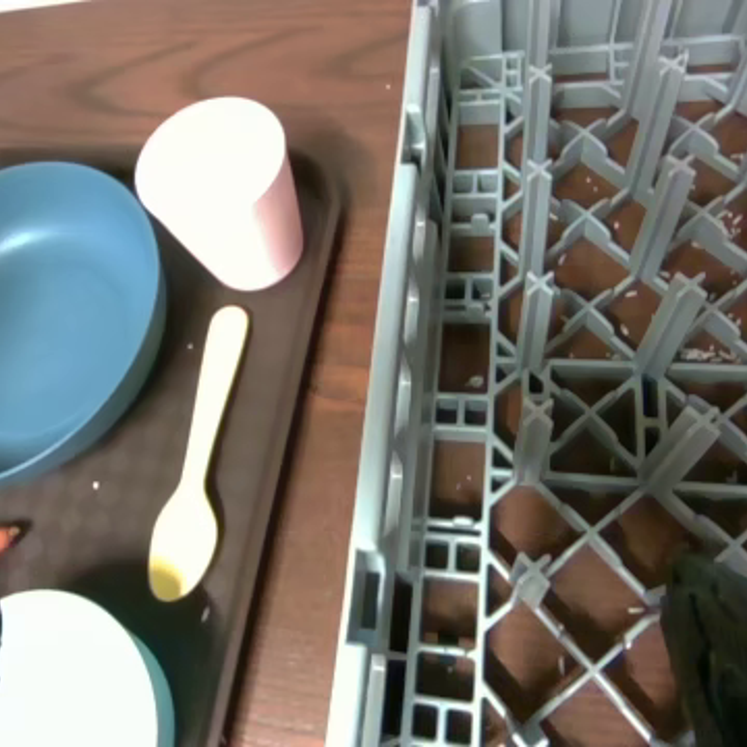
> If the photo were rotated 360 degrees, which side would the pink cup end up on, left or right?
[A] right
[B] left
B
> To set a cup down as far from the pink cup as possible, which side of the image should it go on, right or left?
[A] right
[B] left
A
